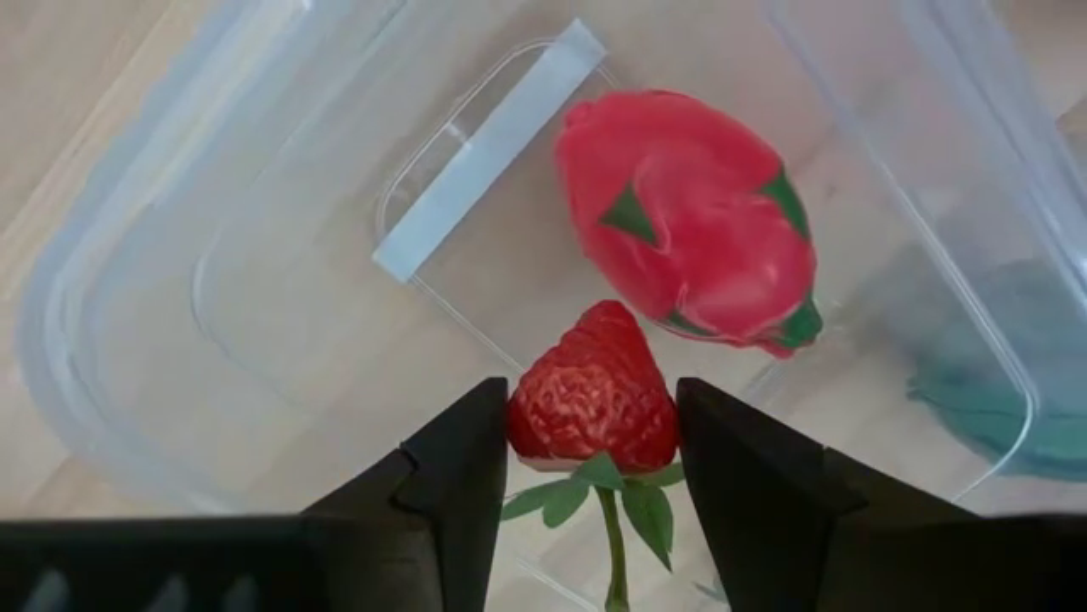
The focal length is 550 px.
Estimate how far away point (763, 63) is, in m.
0.144
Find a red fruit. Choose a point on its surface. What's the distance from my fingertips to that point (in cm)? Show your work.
Where the fingertips would meet: at (598, 407), depth ≈ 11.0 cm
Red fruit: at (590, 402), depth ≈ 9.4 cm
Forward = object depth - fingertip depth = 9.4 - 11.0 = -1.6 cm
Right of the fingertips ≈ -0.3 cm
Down from the fingertips ≈ -0.4 cm
Straight-line distance = √(forward² + right² + down²) = √((-1.6)² + (-0.3)² + (-0.4)²) = 1.7 cm
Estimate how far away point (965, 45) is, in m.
0.147
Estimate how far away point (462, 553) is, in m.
0.070
